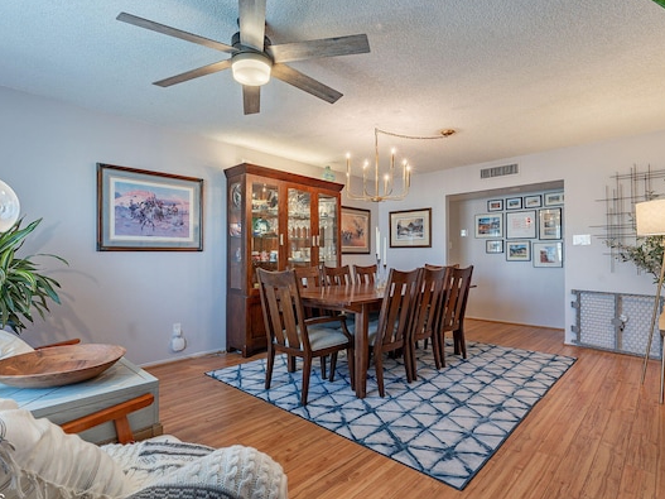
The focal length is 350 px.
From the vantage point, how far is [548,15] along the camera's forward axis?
1914 millimetres

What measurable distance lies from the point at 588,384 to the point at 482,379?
84 centimetres

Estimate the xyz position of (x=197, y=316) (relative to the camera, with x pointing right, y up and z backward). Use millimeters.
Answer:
(-1481, -732, -3696)

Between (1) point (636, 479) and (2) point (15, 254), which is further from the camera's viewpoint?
(2) point (15, 254)

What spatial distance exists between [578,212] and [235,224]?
3.99m

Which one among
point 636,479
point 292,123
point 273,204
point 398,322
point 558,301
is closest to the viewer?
point 636,479

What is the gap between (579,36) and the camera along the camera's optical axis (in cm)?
209

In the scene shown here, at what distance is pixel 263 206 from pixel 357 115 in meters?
1.45

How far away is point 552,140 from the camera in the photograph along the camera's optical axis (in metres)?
4.00

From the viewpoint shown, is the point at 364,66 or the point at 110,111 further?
the point at 110,111

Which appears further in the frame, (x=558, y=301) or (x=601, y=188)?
(x=558, y=301)

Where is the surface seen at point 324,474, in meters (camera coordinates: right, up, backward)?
(-0.04, -1.12, -1.70)

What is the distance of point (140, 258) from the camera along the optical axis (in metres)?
3.30

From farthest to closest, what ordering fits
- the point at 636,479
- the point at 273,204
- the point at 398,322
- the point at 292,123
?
the point at 273,204
the point at 292,123
the point at 398,322
the point at 636,479

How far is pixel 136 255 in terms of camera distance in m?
3.27

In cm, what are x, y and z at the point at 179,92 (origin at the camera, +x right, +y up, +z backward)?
(-122, 124, -272)

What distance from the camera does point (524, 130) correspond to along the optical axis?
3651 millimetres

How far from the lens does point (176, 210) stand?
139 inches

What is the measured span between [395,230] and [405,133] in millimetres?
2545

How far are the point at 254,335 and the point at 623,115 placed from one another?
414 cm

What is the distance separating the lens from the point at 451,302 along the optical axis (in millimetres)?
3365

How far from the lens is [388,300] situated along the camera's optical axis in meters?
2.57

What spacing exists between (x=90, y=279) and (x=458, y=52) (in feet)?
11.1
